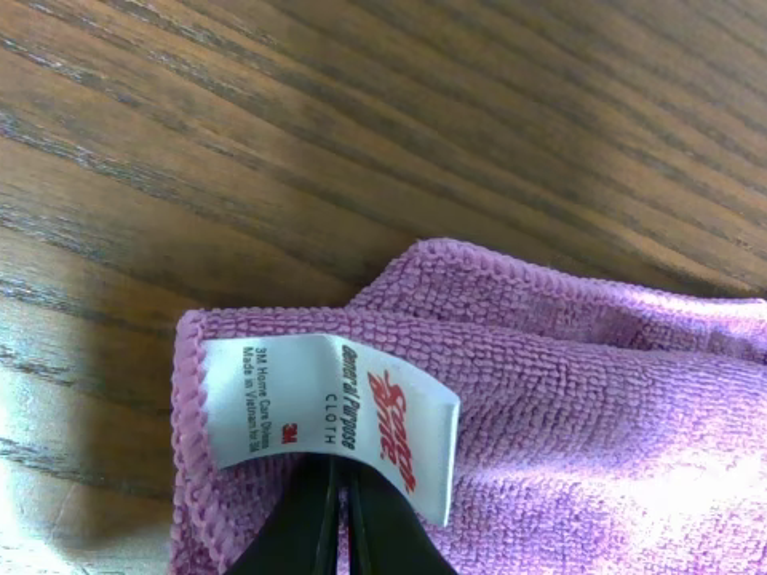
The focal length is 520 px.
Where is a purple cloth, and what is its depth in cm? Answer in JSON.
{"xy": [652, 440], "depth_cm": 10.0}
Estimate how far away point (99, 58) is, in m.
0.077
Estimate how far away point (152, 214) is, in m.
0.083
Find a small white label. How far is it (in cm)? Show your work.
Pixel: (315, 393)
Opposite edges: (203, 382), (454, 447)
Apparent size = sqrt((454 - 203)^2 + (447 - 382)^2) = 259 px
Actual size: about 3.7 cm
Distance from the camera = focal length * actual size / apparent size = 520 * 3.7 / 259 = 7.4 cm
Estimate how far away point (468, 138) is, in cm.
9.8
